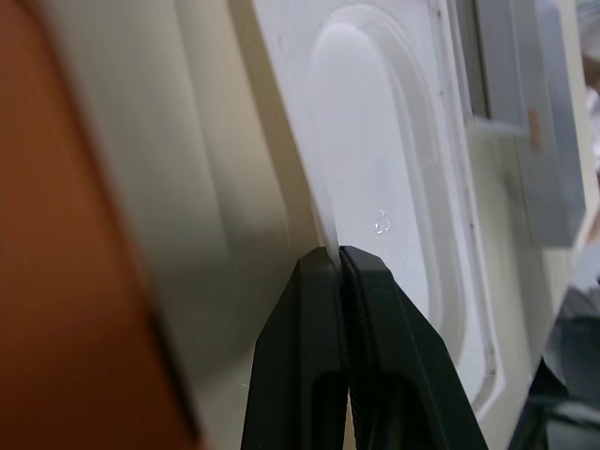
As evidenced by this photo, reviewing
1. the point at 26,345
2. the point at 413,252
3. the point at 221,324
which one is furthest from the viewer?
the point at 413,252

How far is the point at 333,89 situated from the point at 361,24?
0.105 feet

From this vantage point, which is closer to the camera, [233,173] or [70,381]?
[70,381]

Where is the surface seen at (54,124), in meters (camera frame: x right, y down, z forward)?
(-0.046, -0.019, 0.068)

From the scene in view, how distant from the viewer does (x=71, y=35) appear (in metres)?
0.071

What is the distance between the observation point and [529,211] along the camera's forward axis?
0.999ft

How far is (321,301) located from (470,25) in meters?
0.222

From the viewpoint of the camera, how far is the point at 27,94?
2.55 inches

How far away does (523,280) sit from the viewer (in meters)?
0.283

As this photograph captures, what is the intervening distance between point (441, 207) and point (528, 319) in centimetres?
20.2

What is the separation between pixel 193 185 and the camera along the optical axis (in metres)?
0.085

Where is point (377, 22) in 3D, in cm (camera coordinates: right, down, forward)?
(2.7, -7.2, 12.9)

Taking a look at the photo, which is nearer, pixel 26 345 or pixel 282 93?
pixel 26 345

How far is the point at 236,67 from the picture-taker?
94 mm

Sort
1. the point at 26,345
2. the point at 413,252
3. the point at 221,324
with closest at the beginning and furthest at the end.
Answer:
the point at 26,345 → the point at 221,324 → the point at 413,252

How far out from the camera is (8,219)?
2.45 inches

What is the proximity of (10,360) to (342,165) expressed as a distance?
0.298 ft

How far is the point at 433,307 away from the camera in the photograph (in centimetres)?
14.7

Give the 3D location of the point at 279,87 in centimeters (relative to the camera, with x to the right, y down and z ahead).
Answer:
(-0.6, -3.6, 9.6)

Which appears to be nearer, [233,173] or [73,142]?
[73,142]

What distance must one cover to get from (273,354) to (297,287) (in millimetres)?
16

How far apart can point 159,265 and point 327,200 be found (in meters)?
0.048

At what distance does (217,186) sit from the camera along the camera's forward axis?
0.291 feet
